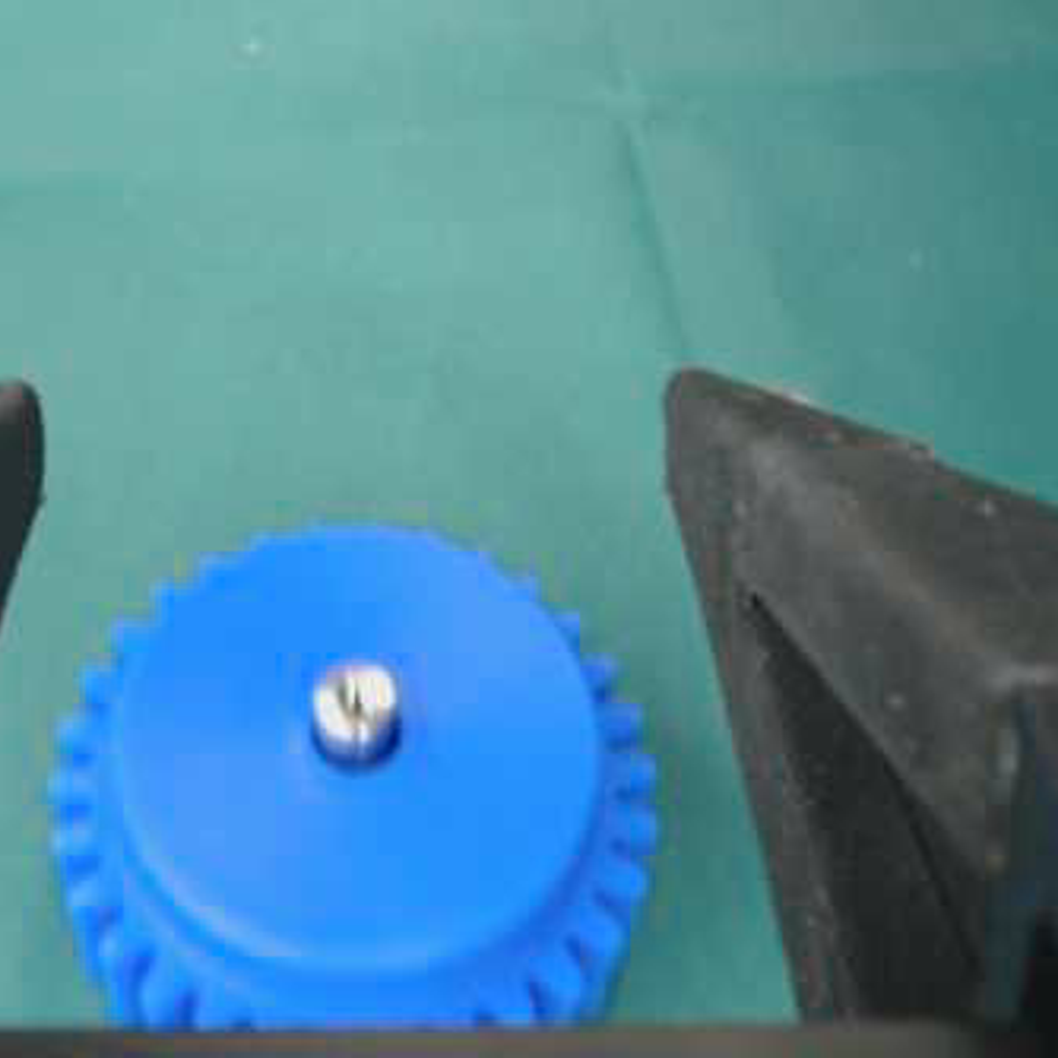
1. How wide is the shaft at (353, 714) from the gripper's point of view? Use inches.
Approximately 0.5 in
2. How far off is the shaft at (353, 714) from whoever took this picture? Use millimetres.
Approximately 289 mm
